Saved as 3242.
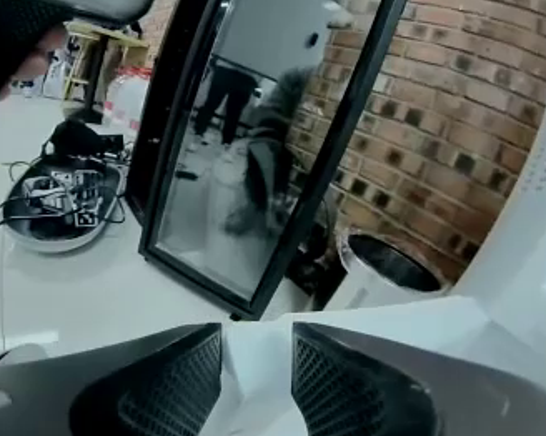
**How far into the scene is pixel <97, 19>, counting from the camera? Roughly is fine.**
Approx. 0.06 m

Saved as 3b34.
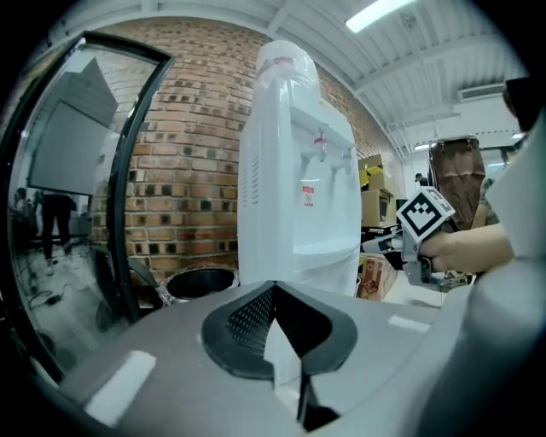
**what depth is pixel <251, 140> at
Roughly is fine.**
Approx. 0.32 m

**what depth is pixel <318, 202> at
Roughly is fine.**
Approx. 0.28 m

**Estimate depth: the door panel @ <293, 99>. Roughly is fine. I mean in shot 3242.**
Approx. 0.50 m

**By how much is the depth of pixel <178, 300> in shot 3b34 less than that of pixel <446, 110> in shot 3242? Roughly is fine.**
0.27 m

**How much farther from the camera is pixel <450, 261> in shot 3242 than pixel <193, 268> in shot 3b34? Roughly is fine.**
0.11 m

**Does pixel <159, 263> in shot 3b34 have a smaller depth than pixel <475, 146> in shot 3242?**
Yes

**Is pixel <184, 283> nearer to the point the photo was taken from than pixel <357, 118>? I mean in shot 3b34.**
Yes

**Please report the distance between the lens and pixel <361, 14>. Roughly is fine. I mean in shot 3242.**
Approx. 0.37 m

